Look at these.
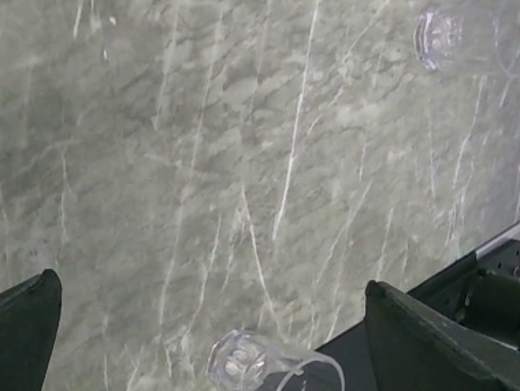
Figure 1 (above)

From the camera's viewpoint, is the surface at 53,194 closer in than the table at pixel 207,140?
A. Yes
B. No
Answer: A
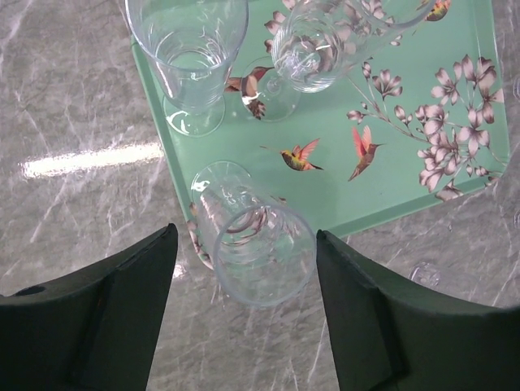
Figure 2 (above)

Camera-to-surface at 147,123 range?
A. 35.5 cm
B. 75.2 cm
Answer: A
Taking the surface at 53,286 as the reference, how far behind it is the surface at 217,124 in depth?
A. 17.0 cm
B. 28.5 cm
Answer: B
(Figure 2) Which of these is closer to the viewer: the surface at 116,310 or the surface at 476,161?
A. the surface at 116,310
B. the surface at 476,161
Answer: A
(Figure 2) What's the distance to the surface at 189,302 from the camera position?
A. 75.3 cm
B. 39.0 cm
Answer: B
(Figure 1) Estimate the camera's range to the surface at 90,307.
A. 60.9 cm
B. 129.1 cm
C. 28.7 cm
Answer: C
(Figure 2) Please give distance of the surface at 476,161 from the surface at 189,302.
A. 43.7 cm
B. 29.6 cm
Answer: A
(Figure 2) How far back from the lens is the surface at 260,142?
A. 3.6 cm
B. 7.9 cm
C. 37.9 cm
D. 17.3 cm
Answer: C
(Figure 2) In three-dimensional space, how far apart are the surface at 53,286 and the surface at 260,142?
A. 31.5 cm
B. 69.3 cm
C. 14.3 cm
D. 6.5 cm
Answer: A
